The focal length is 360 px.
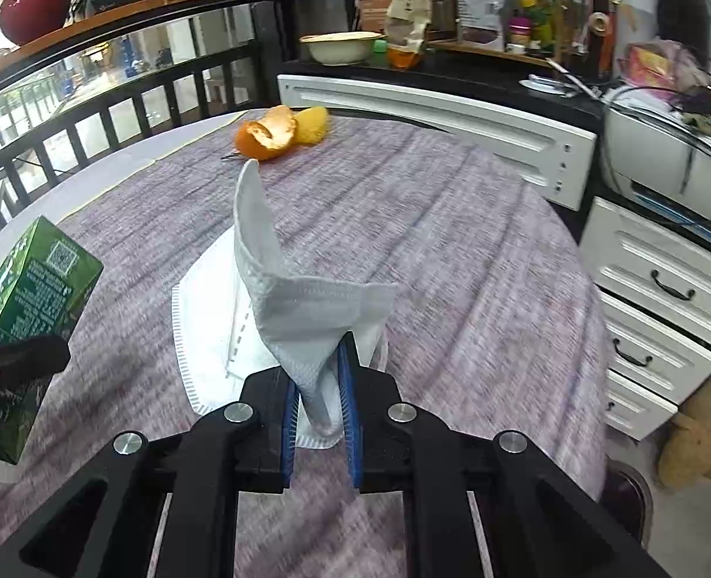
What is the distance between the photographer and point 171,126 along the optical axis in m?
1.24

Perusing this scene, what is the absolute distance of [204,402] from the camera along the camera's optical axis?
0.14 metres

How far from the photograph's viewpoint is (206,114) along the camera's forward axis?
1.33 m

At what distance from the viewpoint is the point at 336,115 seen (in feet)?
1.79

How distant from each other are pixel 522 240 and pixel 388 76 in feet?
1.82

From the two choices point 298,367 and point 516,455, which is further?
point 298,367

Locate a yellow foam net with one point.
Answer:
(314, 125)

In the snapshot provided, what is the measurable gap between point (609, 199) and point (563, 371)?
490 mm

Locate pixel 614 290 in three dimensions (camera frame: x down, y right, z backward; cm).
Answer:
(1.7, 51.8, -58.7)

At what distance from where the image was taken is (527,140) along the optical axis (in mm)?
546

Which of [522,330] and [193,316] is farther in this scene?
[522,330]

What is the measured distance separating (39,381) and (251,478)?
0.12 m

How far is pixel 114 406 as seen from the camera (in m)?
0.19

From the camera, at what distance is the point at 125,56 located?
3.148 feet

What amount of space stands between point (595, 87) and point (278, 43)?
119.9 cm

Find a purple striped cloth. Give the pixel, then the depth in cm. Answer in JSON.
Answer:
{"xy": [437, 240], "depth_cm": 29.5}

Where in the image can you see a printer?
(701,169)

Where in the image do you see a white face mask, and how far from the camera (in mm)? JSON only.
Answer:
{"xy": [284, 310], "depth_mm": 89}

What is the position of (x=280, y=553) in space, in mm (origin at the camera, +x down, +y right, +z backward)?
(127, -31, -136)

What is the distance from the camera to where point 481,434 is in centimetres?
17.7

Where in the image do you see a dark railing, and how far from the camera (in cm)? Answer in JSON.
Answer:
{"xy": [131, 116], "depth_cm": 108.5}

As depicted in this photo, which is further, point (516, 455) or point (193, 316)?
point (193, 316)
